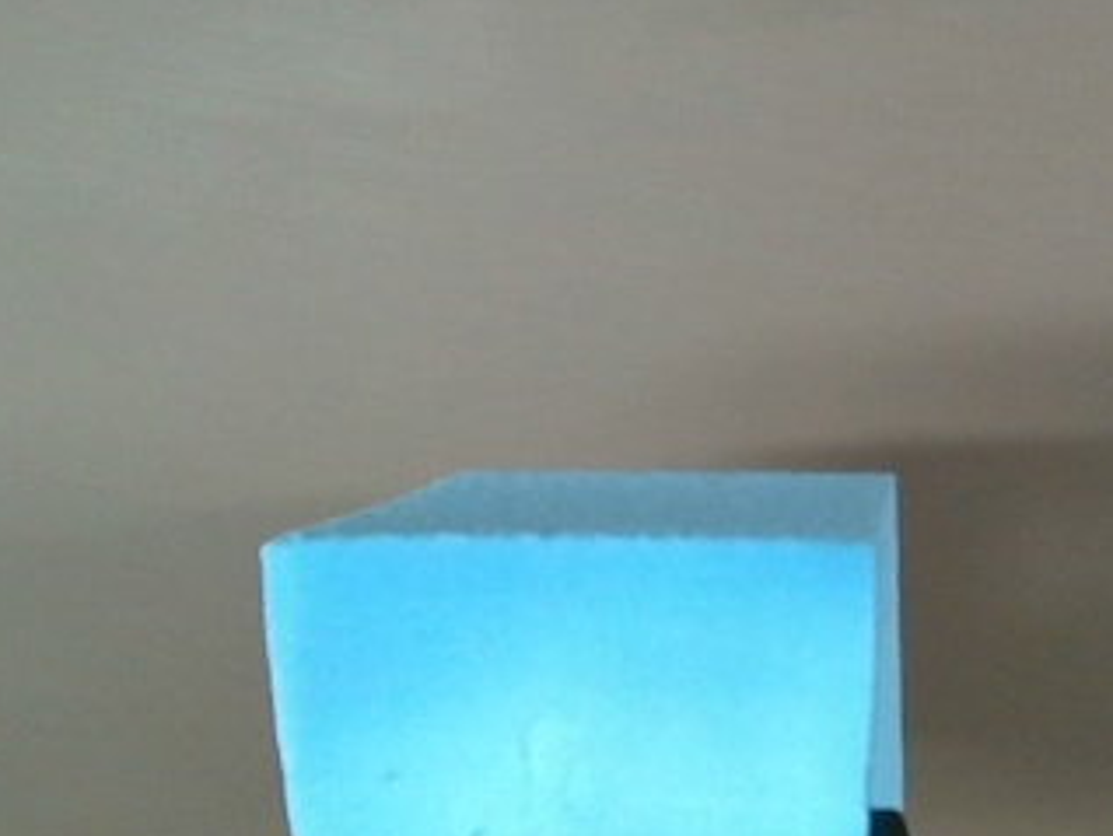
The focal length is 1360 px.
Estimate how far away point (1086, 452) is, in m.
0.259
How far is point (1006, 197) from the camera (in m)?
0.254
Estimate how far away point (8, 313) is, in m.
0.277
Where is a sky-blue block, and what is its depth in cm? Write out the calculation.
Pixel: (586, 708)
Opposite edges: (295, 835), (866, 835)
Size in the image = 866 - 295 = 571 px
Actual size ≈ 5.4 cm
Depth = focal length · actual size / size in the image = 1360 · 5.4 / 571 = 12.9 cm
